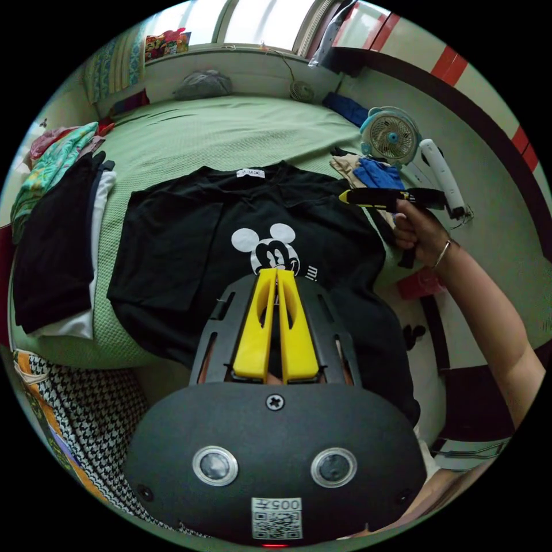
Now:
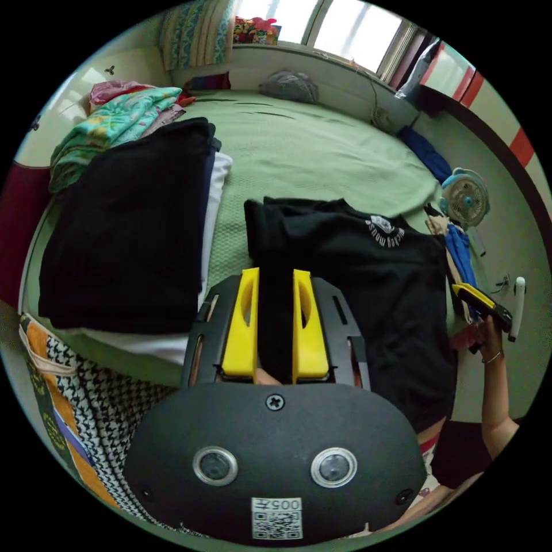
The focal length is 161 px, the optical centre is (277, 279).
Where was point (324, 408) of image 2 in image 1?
on the gripper
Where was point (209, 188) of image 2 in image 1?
[94, 201]
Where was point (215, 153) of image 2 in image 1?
[103, 173]
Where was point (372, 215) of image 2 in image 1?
[240, 170]
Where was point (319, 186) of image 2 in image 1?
[189, 164]
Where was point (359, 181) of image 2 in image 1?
[239, 147]
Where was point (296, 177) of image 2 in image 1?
[168, 166]
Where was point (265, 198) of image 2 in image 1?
[133, 193]
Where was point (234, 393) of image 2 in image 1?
on the gripper
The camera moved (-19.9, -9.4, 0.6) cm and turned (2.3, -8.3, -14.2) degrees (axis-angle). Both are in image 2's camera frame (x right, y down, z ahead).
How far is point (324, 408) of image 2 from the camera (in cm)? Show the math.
Match in image 1: it moves with the camera, so can't triangulate
Estimated depth ≈ 4.5 cm
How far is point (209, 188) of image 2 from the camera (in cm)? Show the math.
Match in image 1: (94, 201)
Lens distortion: too large to triangulate
Estimated depth ≈ 22.8 cm
